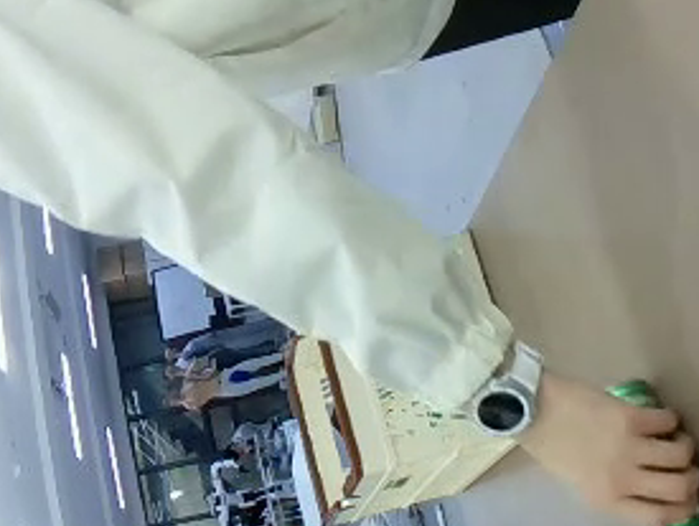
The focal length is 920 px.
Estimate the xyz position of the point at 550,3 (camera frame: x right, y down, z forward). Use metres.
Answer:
(0.199, -0.265, 0.883)

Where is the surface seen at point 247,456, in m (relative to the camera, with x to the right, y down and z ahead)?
(-0.578, 1.073, 4.999)

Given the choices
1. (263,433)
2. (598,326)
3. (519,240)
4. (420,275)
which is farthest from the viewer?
(263,433)

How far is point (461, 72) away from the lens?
119.39 inches

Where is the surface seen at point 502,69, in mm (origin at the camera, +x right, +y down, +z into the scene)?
(456, -592, 2704)

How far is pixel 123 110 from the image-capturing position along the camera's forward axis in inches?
23.87

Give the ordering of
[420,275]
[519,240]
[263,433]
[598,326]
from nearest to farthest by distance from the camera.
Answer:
1. [420,275]
2. [598,326]
3. [519,240]
4. [263,433]

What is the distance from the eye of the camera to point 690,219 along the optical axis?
608 millimetres

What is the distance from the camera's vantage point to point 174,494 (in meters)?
4.868

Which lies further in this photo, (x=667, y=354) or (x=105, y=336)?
(x=105, y=336)

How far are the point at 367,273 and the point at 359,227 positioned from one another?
3.1 centimetres

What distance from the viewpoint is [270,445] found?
503.3 cm

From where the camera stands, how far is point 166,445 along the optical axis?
493.0 centimetres

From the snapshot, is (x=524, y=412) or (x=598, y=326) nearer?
(x=524, y=412)

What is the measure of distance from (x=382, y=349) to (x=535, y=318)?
1.146ft

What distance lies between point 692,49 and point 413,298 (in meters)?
0.251

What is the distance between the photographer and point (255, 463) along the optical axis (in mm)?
5004

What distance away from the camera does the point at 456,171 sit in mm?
3233

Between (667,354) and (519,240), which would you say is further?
(519,240)

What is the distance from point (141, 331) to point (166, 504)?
3.202ft

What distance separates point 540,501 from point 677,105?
547 mm

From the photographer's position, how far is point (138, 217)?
62.3 cm

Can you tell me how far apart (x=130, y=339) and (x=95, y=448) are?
25.36 inches
